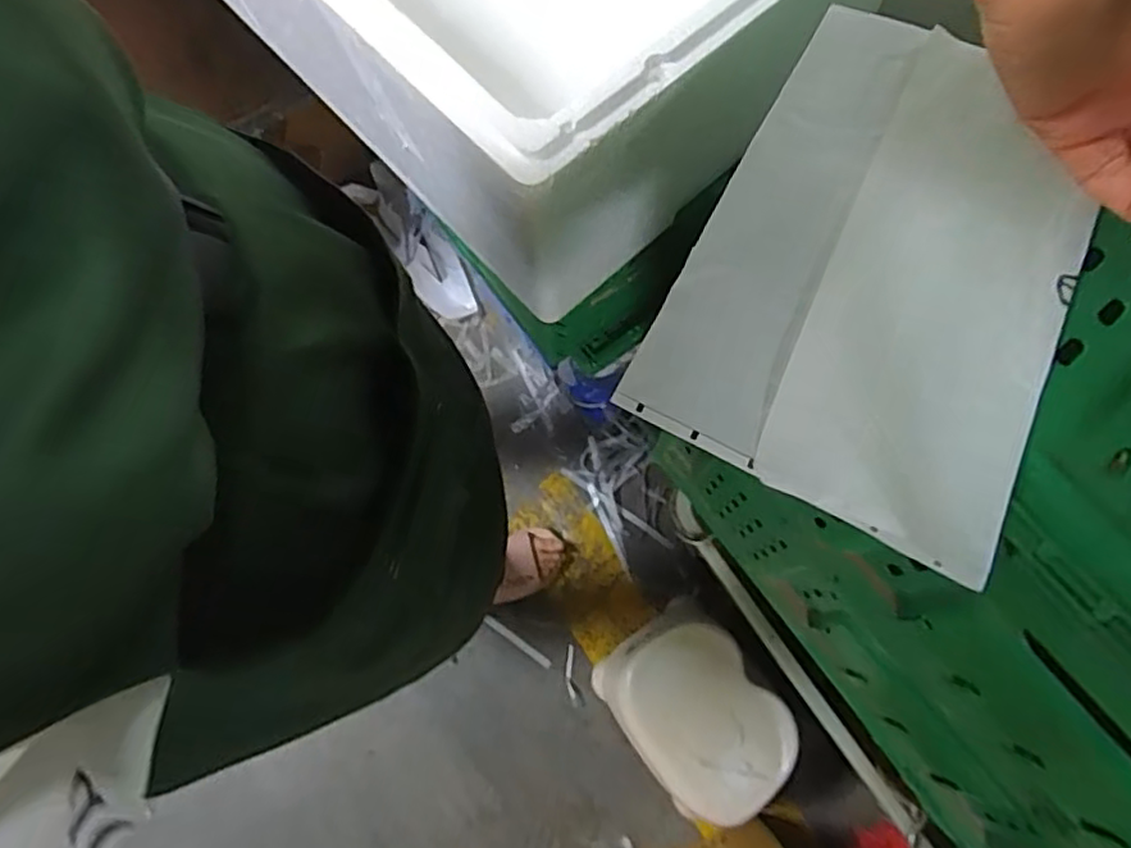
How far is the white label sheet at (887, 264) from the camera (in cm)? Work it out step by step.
Endpoints: (982, 52), (764, 485)
Actual span ≈ 23.8 cm
Span in the image = √((982 - 764)² + (485 - 52)²) = 485 px
Focal length ≈ 720 px
Depth = focal length × actual span / span in the image = 720 × 23.8 / 485 = 35.3 cm
